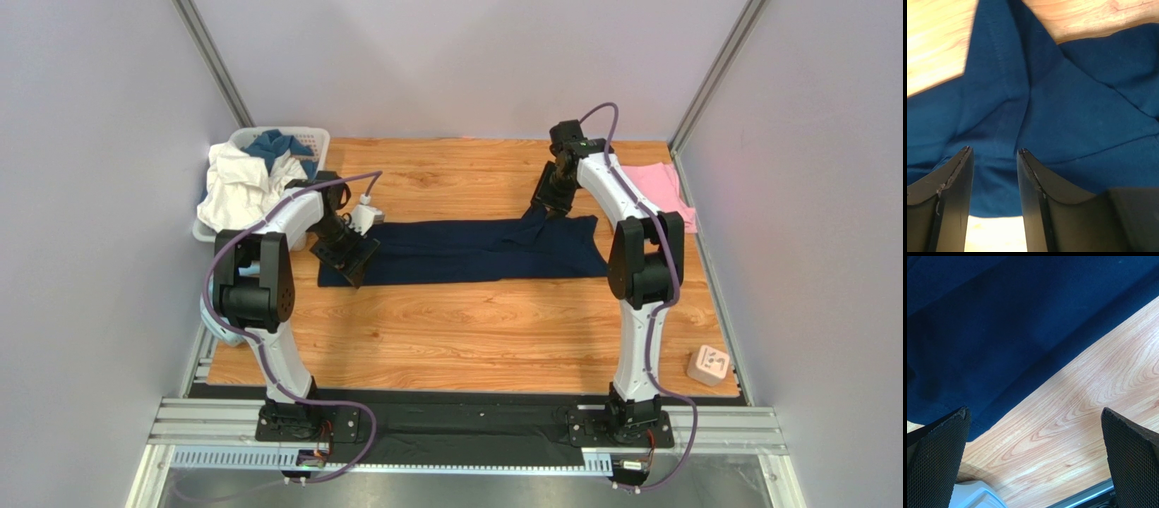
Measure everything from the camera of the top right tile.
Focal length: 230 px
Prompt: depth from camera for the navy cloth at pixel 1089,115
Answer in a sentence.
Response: Looking through the camera, the navy cloth at pixel 1089,115 is about 7.9 in away.

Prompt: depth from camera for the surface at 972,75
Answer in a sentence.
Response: Looking through the camera, the surface at 972,75 is about 7.4 in away.

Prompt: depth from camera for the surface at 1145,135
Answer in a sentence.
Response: Looking through the camera, the surface at 1145,135 is about 8.1 in away.

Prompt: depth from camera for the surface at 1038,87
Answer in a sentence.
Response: Looking through the camera, the surface at 1038,87 is about 7.6 in away.

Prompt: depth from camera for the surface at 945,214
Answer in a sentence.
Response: Looking through the camera, the surface at 945,214 is about 2.9 in away.

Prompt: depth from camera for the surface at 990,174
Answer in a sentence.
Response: Looking through the camera, the surface at 990,174 is about 9.4 in away.

